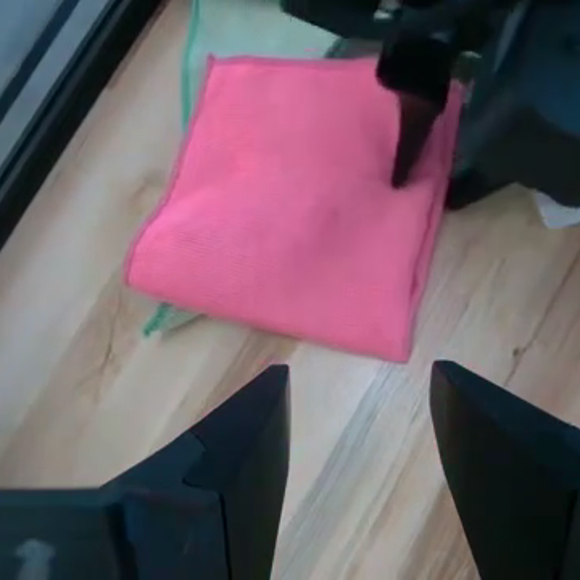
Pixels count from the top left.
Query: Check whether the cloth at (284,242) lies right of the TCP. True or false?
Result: false
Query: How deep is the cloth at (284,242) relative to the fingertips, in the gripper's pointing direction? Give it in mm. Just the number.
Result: 165
